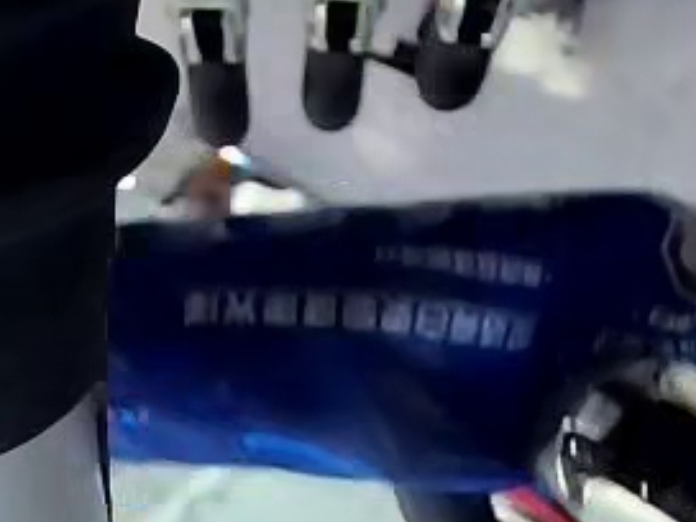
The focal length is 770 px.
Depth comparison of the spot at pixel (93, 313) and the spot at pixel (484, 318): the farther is the spot at pixel (484, 318).
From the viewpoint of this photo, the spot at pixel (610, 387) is 8 cm away.
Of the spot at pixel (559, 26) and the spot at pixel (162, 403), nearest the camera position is the spot at pixel (162, 403).
